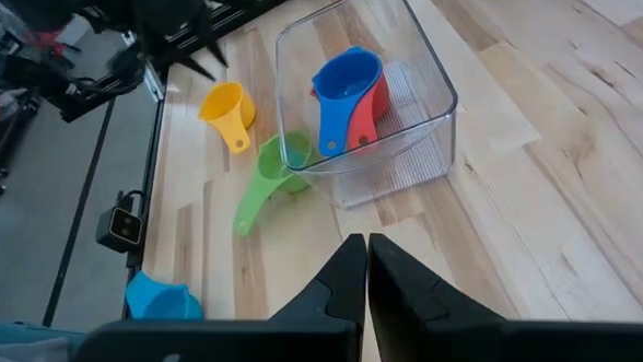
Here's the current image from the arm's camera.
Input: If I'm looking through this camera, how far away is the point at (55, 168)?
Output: Maybe 2787 millimetres.
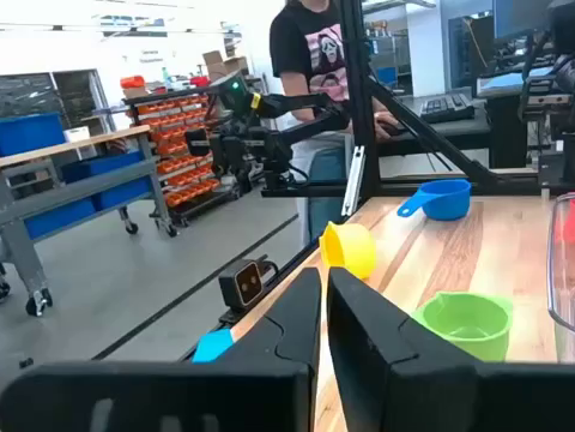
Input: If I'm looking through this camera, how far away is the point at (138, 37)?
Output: Maybe 4398 millimetres.
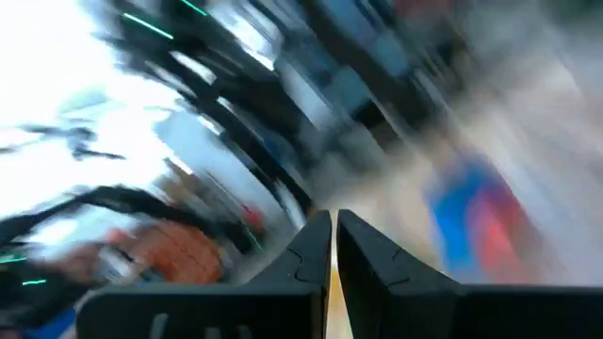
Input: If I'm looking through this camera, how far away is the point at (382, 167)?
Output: Maybe 833 millimetres.
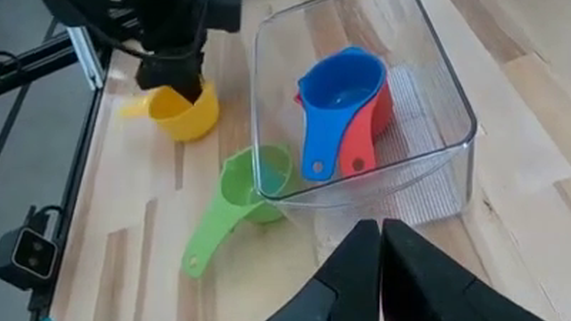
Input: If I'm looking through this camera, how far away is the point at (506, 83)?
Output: Maybe 427 millimetres.
